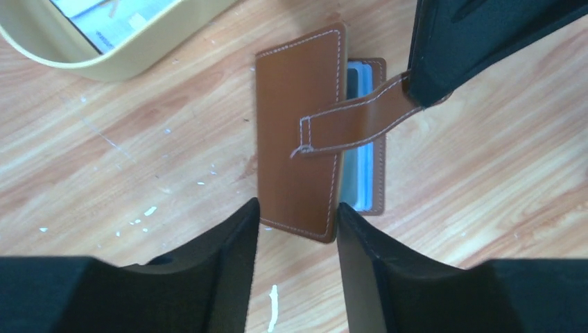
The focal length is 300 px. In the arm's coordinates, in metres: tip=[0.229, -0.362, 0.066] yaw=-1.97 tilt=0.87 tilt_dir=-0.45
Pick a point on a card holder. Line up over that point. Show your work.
Card holder: at (313, 124)
Spot straight below the gripper: (297, 205)
Error right in the image ≈ 0.007 m
Error up in the image ≈ 0.041 m
Image right, in the arm's axes = (cos(yaw), sin(yaw)) = (cos(-1.97), sin(-1.97)) = (-0.389, -0.921)
Image up, in the arm's axes = (-sin(yaw), cos(yaw)) = (0.921, -0.389)
Move = error right × image right + error up × image up = 0.007 × (-0.389, -0.921) + 0.041 × (0.921, -0.389) = (0.035, -0.022) m
New position = tip + move = (0.229, -0.362) + (0.035, -0.022) = (0.264, -0.384) m
Length of the move = √(0.035² + (-0.022)²) = 0.041 m
Lined up before moving (within 0.02 m)? 0.041 ≥ 0.02, so no
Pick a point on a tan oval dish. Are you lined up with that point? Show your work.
Tan oval dish: at (37, 30)
Spot straight below the gripper: (297, 205)
Error right in the image ≈ -0.156 m
Error up in the image ≈ 0.098 m
Image right, in the arm's axes = (cos(yaw), sin(yaw)) = (cos(-1.97), sin(-1.97)) = (-0.389, -0.921)
Image up, in the arm's axes = (-sin(yaw), cos(yaw)) = (0.921, -0.389)
Move = error right × image right + error up × image up = -0.156 × (-0.389, -0.921) + 0.098 × (0.921, -0.389) = (0.151, 0.106) m
New position = tip + move = (0.229, -0.362) + (0.151, 0.106) = (0.380, -0.256) m
Length of the move = √(0.151² + 0.106²) = 0.184 m
Lined up (within 0.02 m)? 0.184 ≥ 0.02, so no
